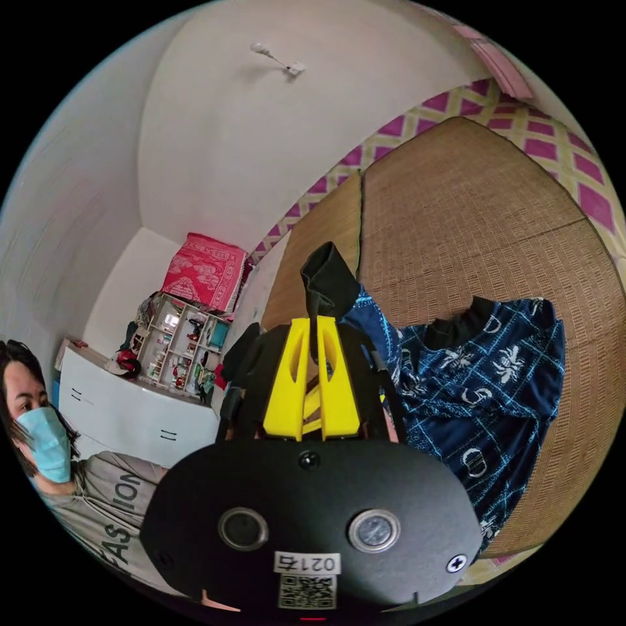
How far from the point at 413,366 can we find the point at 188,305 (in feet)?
7.569

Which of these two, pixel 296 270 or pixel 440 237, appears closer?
pixel 440 237

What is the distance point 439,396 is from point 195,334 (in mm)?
2330

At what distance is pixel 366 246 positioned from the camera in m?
0.632

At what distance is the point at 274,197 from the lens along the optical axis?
1275 millimetres

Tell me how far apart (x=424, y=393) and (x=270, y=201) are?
1.613m

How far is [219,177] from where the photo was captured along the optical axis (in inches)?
43.94

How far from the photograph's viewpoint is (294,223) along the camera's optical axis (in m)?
1.487

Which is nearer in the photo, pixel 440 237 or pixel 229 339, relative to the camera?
pixel 440 237

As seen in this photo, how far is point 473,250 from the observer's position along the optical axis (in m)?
0.320

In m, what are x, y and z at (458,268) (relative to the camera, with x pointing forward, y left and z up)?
(0.343, -0.329, 0.115)

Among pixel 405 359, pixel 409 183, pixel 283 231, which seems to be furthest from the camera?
pixel 283 231

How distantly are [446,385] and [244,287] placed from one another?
84.29 inches

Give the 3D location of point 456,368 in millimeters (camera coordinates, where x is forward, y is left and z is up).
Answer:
(272, -256, -91)

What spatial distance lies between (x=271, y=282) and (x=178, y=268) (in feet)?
4.187

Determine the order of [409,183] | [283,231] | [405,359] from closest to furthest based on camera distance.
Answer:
[405,359], [409,183], [283,231]

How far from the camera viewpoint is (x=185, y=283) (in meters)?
1.699

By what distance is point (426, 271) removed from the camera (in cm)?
40.9

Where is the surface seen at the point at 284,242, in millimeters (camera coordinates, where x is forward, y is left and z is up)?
(1503, 275, 650)

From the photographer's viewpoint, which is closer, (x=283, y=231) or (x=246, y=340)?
(x=246, y=340)

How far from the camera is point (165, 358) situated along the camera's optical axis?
5.468 ft

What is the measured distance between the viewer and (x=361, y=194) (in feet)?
2.684

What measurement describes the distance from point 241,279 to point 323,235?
1.408 meters
